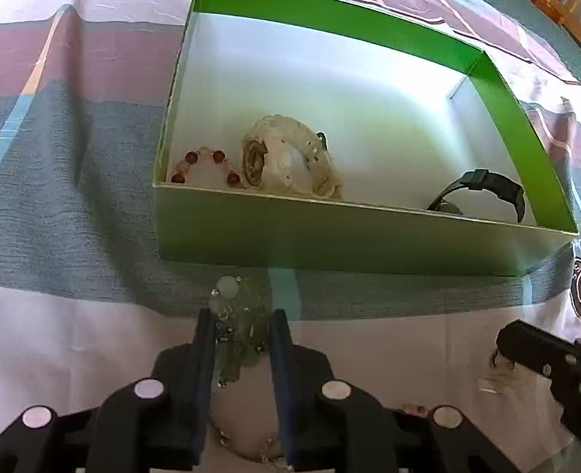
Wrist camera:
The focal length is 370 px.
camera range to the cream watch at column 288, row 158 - 201 millimeters.
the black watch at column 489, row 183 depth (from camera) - 218 millimeters.
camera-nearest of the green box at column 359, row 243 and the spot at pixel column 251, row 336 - The spot at pixel column 251, row 336.
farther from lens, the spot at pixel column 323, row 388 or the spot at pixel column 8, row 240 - The spot at pixel column 8, row 240.
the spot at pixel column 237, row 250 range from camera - 186 millimeters.
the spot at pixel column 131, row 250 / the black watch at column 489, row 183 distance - 226 millimeters.
